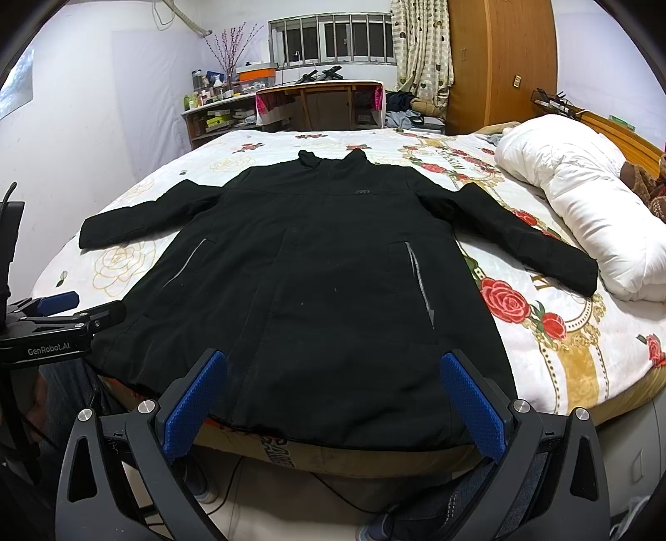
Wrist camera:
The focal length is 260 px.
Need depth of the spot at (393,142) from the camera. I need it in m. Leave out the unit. 1.009
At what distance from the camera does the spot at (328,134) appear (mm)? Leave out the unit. 1158
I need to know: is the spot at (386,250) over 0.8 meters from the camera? nope
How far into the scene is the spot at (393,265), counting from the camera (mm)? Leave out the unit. 332
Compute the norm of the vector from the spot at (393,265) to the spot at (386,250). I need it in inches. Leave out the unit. 1.4
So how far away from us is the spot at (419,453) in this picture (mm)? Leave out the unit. 200
